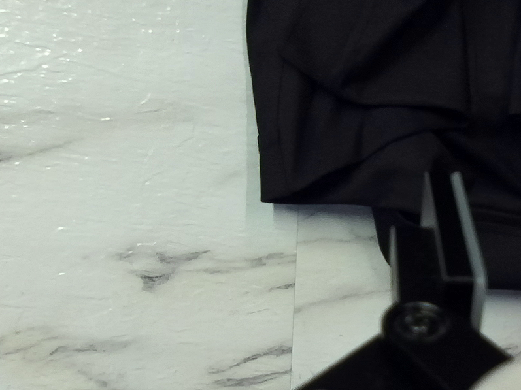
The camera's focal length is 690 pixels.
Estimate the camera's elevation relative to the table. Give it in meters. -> The camera is 0.379 meters above the table.
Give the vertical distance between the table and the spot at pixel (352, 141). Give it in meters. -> The spot at pixel (352, 141) is 0.021 meters above the table.
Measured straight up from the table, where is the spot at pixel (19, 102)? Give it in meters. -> The spot at pixel (19, 102) is 0.000 meters above the table.
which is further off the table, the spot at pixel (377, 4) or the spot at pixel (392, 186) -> The one that's higher is the spot at pixel (392, 186).
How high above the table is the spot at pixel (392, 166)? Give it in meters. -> Relative to the table, the height of the spot at pixel (392, 166) is 0.036 meters.
